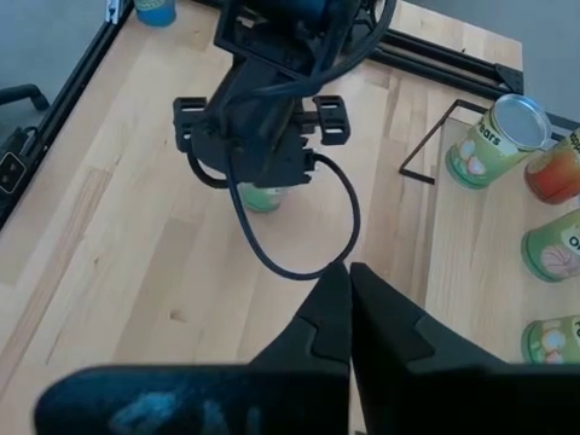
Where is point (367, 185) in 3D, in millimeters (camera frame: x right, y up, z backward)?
(126, 52, -630)

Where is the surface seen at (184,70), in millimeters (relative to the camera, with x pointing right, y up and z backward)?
(-175, 244, -652)

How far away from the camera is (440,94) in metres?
0.734

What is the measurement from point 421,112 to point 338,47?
49.1 centimetres

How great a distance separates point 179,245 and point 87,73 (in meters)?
0.322

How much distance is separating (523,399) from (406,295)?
566 mm

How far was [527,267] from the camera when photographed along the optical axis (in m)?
0.451

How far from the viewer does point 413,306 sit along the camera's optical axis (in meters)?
0.075

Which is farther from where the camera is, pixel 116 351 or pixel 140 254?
pixel 140 254

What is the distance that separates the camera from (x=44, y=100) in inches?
58.97

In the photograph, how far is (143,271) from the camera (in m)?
0.519

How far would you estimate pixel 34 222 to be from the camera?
519mm

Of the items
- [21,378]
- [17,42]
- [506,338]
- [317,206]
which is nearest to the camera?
[506,338]

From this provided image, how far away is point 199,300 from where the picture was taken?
51.7 centimetres

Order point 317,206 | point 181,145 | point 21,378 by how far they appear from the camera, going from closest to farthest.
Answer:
point 181,145, point 21,378, point 317,206

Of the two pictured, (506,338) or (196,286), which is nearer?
(506,338)

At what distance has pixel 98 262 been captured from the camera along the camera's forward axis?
51.3 centimetres

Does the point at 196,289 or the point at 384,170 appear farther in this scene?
the point at 384,170

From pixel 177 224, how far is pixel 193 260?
58 mm

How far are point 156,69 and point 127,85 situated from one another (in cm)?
5.5

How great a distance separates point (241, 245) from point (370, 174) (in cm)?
24.4

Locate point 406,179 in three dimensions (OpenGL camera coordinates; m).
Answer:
(0.195, 0.064, -0.647)

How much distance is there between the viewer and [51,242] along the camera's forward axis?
513 millimetres
